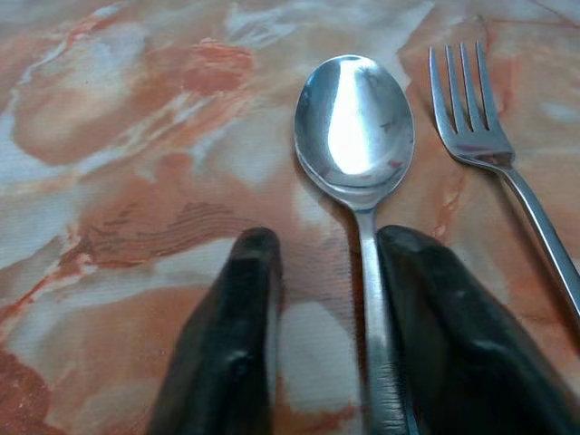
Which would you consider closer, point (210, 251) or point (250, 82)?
point (210, 251)

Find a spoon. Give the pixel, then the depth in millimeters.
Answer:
(356, 136), 129 millimeters

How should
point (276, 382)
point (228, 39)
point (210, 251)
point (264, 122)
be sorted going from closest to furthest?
1. point (276, 382)
2. point (210, 251)
3. point (264, 122)
4. point (228, 39)

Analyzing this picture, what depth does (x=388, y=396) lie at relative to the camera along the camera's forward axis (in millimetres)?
88

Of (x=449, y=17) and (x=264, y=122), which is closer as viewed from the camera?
(x=264, y=122)

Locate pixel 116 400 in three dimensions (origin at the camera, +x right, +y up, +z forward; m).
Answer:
(-0.043, -0.047, 0.092)

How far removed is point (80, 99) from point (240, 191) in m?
0.094

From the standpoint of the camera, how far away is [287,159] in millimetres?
133

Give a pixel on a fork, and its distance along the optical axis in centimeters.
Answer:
[493, 154], 12.7 centimeters

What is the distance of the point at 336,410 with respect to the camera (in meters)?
0.087

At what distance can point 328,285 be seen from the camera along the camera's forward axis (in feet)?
0.342

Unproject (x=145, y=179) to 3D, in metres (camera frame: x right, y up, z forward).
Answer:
(-0.051, 0.012, 0.133)

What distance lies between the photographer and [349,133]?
130 mm

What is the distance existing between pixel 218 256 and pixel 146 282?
22 mm

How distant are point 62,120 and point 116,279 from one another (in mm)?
85

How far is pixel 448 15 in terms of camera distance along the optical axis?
0.190 meters

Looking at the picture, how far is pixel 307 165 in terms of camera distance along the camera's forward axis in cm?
12.9

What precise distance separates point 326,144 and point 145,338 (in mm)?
84

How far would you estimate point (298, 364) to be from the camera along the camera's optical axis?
9.2cm
